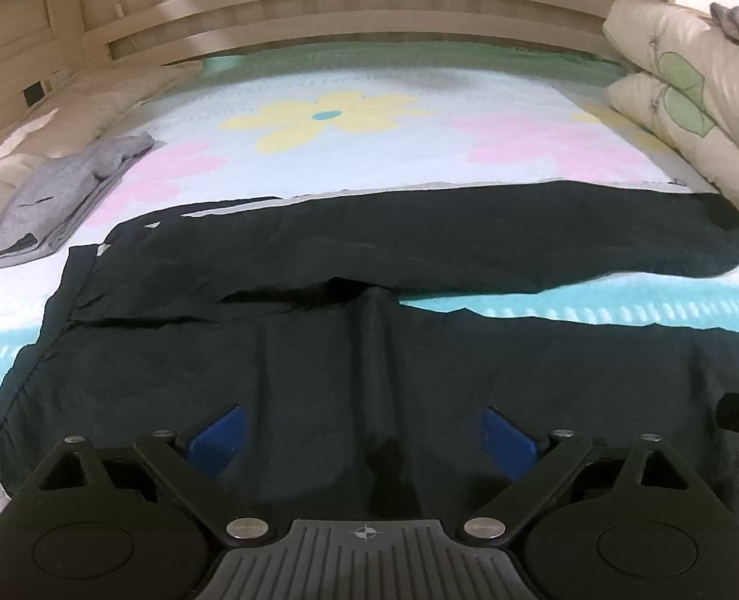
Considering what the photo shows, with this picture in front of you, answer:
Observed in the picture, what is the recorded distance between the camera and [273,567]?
0.051 metres

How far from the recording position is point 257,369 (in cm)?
25.7

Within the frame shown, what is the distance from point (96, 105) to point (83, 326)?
0.779 m

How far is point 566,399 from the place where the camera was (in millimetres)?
231

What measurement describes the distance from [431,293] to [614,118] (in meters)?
0.668

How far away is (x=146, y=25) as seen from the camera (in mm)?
906

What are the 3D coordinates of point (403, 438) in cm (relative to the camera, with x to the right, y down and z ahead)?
(1.9, 7.9, 22.1)

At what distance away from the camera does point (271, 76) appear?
2.830 feet

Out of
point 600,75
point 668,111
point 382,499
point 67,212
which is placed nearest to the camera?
point 382,499

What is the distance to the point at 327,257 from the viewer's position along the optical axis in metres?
0.302

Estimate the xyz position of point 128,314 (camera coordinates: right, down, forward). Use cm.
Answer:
(-19.6, 0.9, 28.7)

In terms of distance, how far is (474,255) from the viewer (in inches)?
12.18

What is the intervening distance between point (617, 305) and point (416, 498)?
0.232 metres

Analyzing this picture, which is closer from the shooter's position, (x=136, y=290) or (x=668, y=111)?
(x=136, y=290)

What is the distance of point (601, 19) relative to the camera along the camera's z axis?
904 mm

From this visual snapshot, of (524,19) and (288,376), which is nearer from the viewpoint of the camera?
(288,376)

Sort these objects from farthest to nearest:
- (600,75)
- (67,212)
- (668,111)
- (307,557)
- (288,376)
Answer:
1. (600,75)
2. (668,111)
3. (67,212)
4. (288,376)
5. (307,557)

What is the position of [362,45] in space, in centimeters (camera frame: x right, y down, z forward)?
(-1.9, -74.4, 101.0)

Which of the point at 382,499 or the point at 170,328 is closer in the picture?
the point at 382,499

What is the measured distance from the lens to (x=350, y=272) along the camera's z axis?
0.292 metres

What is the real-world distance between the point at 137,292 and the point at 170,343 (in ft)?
0.230

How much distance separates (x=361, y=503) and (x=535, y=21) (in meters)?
1.337

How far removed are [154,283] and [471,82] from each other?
0.755 m
